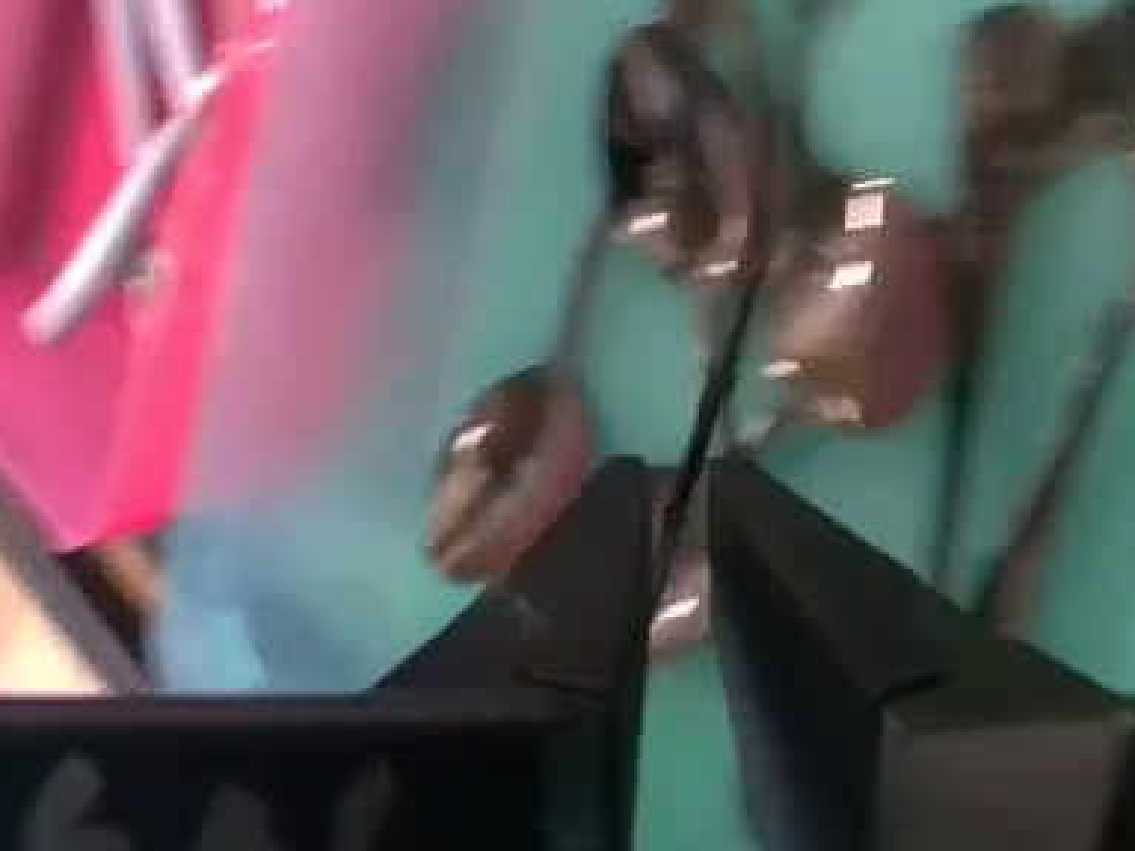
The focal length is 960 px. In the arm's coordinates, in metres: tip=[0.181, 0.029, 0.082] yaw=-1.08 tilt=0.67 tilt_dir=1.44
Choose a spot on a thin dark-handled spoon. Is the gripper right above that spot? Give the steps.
Thin dark-handled spoon: pixel (715, 381)
Where the gripper would land: (890, 436)
Error right in the picture: about -0.039 m
Error up in the picture: about 0.010 m
Picture right, in the arm's axes = (cos(yaw), sin(yaw)) = (cos(-1.08), sin(-1.08)) = (0.471, -0.882)
Picture up, in the arm's axes = (-sin(yaw), cos(yaw)) = (0.882, 0.471)
Move = error right * picture right + error up * picture up = -0.039 * (0.471, -0.882) + 0.010 * (0.882, 0.471) = (-0.010, 0.039) m
New position = tip + move = (0.181, 0.029) + (-0.010, 0.039) = (0.171, 0.068) m
Distance to move = sqrt((-0.010)^2 + 0.039^2) = 0.040 m
Lined up (within 0.02 m)? 0.040 >= 0.02, so no
